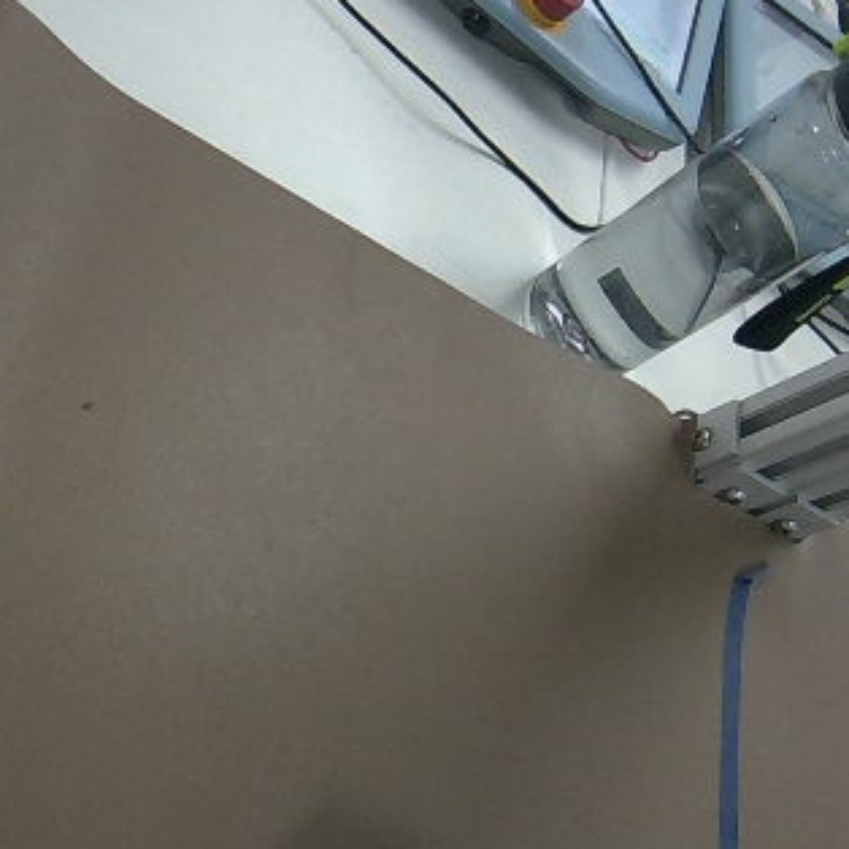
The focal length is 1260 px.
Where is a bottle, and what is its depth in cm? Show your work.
Location: (828, 163)
Edge pixels: (733, 136), (823, 255)
Size in the image = sqrt((823 - 733)^2 + (255 - 136)^2) = 149 px
True size: about 6.6 cm
Depth = focal length * true size / size in the image = 1260 * 6.6 / 149 = 55.8 cm
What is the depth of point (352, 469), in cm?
42.1
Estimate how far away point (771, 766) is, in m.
0.48
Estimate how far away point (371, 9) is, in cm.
67.2
